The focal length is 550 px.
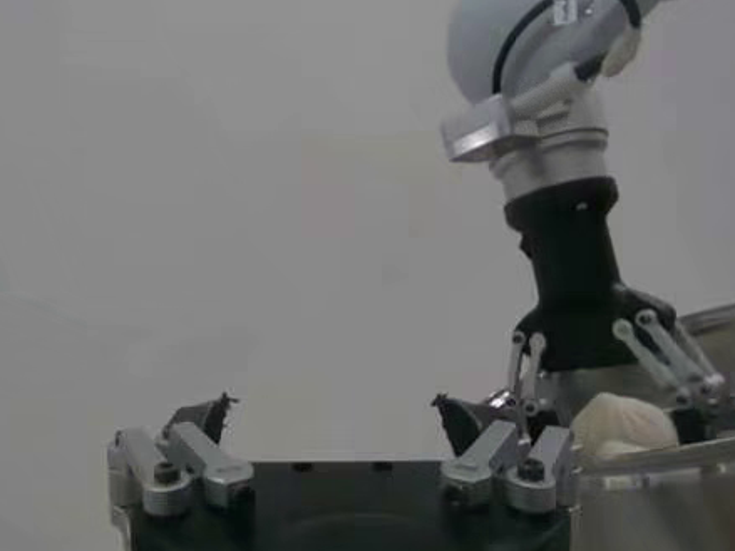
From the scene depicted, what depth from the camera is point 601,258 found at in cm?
34.0

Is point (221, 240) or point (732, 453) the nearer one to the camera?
point (732, 453)

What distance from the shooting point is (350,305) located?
0.71m

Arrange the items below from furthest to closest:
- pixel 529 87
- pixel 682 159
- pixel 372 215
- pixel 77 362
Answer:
pixel 682 159, pixel 372 215, pixel 77 362, pixel 529 87

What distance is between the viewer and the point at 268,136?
703 millimetres

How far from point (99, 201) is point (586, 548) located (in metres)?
0.60

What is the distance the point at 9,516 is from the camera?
584mm

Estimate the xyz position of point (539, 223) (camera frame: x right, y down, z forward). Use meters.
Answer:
(0.102, -0.031, 0.345)

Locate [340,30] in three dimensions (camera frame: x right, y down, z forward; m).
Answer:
(-0.037, -0.325, 0.742)

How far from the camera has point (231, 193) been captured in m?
0.68

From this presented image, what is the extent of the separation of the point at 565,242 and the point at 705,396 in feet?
0.35

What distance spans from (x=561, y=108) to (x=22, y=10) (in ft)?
2.14

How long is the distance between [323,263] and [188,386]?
0.23 meters

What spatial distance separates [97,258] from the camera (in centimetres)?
63.4

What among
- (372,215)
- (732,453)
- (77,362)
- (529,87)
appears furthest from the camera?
(372,215)

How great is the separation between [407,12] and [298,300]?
42.1cm

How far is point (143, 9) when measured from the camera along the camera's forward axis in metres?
0.67

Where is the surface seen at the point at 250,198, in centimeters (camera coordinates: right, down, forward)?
(-14.9, -9.7, 69.0)

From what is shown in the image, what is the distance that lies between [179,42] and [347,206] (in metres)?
0.30

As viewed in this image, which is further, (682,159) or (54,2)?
(682,159)

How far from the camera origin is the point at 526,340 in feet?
1.21

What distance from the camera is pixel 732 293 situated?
862 millimetres
